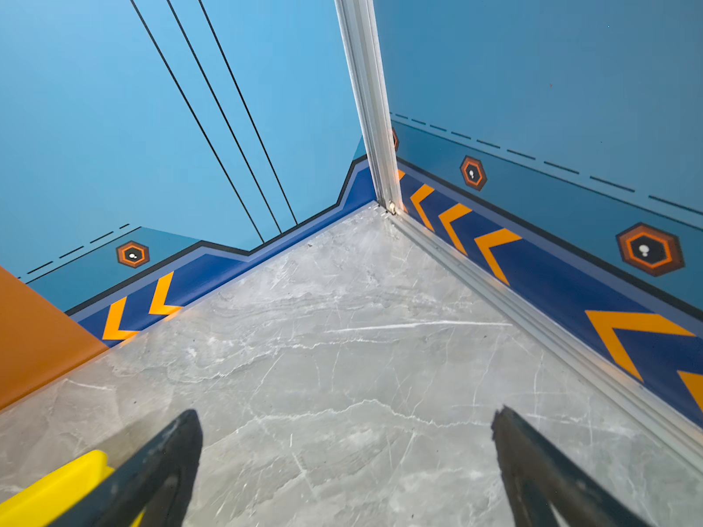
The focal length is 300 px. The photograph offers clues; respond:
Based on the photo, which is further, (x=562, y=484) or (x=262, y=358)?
(x=262, y=358)

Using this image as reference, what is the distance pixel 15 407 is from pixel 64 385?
79mm

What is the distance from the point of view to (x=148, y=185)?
1.457 feet

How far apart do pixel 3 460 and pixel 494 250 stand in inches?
28.92

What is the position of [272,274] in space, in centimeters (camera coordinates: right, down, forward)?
(-14.1, 1.8, 52.5)

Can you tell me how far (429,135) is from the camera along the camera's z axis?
0.44m

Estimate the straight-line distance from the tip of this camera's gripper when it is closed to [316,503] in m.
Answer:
0.25

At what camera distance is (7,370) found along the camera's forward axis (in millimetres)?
475

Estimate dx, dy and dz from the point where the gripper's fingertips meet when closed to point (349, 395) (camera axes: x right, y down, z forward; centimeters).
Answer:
(-0.3, 9.3, 24.7)

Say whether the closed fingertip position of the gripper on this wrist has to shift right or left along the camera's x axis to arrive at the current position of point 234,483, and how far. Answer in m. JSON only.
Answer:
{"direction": "left", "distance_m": 0.122}

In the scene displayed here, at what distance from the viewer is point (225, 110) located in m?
0.44

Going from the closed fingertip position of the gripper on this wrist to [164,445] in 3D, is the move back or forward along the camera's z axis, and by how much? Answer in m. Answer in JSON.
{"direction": "back", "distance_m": 0.018}

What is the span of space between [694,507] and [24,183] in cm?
74.6

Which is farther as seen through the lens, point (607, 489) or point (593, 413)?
point (593, 413)

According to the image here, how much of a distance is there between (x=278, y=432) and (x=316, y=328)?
0.13 meters

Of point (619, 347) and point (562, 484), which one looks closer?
point (562, 484)

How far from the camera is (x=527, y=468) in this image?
0.08m

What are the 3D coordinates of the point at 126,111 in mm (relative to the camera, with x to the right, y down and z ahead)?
(-303, -190, 391)

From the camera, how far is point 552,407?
285 mm

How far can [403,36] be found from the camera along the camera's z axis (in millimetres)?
393

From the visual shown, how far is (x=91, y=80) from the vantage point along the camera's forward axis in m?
0.36

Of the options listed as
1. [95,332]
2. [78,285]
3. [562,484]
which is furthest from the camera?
[95,332]

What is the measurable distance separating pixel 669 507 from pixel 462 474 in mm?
145

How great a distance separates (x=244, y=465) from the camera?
321 mm

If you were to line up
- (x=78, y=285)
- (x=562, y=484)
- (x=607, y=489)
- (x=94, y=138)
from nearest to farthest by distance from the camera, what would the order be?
(x=562, y=484), (x=607, y=489), (x=94, y=138), (x=78, y=285)

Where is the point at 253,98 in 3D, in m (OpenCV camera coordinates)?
(-0.151, -0.238, 0.452)

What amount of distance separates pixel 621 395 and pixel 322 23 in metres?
0.57
